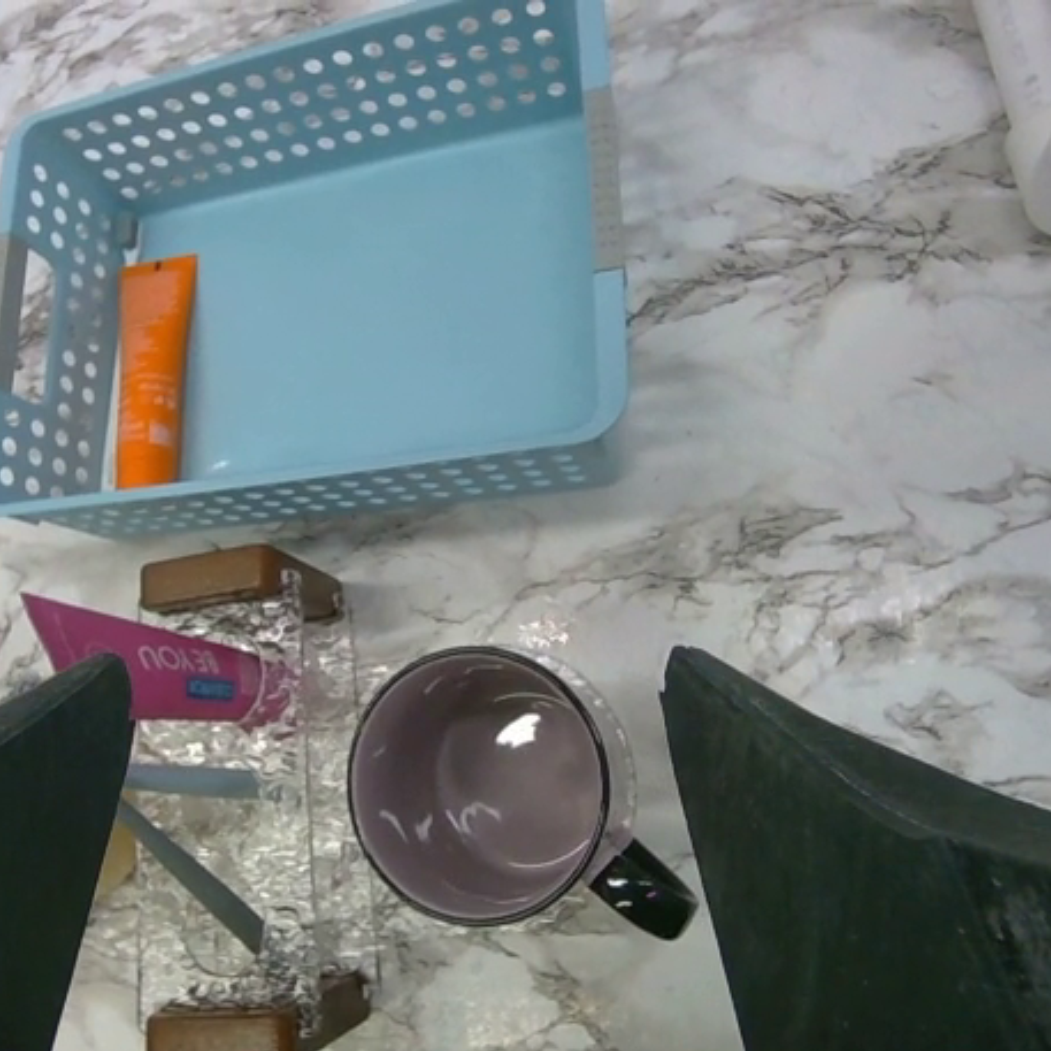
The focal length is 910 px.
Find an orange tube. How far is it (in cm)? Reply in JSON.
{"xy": [152, 369], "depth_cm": 45.7}
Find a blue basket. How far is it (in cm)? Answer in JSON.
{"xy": [599, 208], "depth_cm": 33.3}
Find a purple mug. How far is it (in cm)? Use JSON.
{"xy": [484, 785], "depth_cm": 37.7}
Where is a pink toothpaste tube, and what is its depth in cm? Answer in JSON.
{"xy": [152, 668], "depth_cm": 30.6}
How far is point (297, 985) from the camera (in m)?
0.324
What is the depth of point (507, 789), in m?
0.374
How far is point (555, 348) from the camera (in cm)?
41.5
